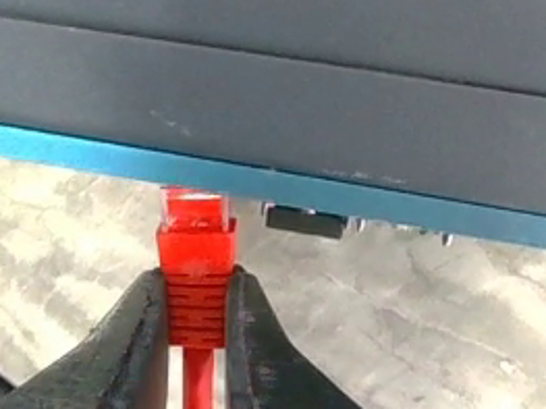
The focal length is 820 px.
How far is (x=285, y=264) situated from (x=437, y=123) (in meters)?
0.06

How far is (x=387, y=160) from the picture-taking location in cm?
10.9

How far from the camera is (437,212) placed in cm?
11.1

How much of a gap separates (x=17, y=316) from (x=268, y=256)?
2.28 inches

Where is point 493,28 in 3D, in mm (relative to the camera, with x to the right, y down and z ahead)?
(27, -22, 101)

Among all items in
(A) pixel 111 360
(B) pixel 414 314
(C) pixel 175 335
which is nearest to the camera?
(A) pixel 111 360

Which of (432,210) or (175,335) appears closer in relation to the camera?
(432,210)

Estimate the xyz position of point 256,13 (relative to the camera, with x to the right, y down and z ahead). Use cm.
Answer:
(-0.2, -2.4, 10.4)

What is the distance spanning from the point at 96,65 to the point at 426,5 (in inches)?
1.72

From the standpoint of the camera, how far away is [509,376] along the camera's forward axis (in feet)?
0.55

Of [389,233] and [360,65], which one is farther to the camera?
[389,233]

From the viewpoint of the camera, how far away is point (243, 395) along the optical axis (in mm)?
90

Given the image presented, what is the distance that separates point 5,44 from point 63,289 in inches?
2.94

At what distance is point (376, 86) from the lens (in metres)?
0.11

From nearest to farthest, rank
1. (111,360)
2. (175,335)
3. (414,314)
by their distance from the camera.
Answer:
1. (111,360)
2. (175,335)
3. (414,314)

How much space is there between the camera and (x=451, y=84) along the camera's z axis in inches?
4.11

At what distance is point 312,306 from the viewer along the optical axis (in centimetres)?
16.6

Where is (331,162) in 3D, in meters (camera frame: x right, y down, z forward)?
(0.008, -0.006, 0.110)

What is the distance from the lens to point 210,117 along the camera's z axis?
0.11 m

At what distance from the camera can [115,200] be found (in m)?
0.16

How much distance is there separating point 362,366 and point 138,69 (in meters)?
0.09

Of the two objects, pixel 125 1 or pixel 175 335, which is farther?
pixel 175 335

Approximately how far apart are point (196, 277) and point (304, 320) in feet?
0.11
